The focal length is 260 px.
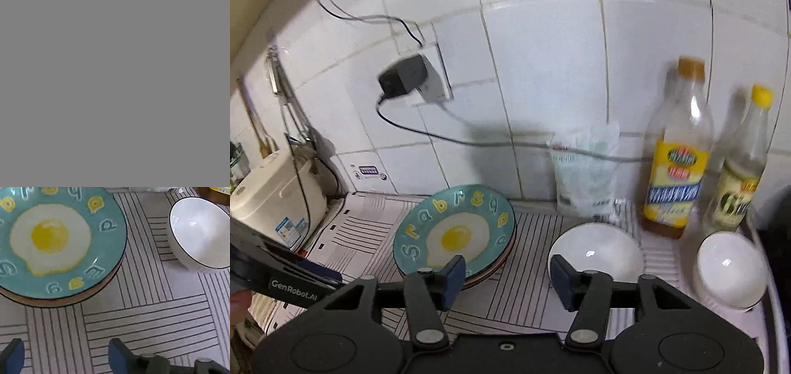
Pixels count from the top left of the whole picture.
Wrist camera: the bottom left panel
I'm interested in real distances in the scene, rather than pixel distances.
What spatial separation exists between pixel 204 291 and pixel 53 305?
9.10 inches

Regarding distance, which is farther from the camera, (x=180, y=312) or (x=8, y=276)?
(x=180, y=312)

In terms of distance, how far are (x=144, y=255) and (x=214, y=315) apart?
0.143 meters

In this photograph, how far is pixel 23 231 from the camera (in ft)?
1.141

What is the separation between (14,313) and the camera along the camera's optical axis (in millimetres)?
326

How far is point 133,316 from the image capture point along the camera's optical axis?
356mm

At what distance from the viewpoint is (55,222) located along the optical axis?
0.362 metres

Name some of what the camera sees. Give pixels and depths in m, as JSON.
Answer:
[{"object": "teal plate", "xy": [50, 235], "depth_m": 0.352}, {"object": "striped mat", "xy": [60, 326], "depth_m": 0.332}]

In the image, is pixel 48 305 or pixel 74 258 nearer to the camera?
pixel 48 305

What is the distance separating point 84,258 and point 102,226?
55mm

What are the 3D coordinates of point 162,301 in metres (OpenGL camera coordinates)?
(0.069, -0.029, -0.372)

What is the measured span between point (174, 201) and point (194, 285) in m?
0.160

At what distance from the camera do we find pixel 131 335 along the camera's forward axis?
345 mm

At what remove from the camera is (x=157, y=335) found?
0.352 meters

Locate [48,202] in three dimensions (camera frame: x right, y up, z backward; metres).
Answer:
(-0.098, 0.118, -0.373)

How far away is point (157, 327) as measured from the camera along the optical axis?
1.168 ft

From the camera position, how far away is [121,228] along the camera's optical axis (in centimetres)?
34.8

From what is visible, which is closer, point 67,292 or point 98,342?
point 67,292
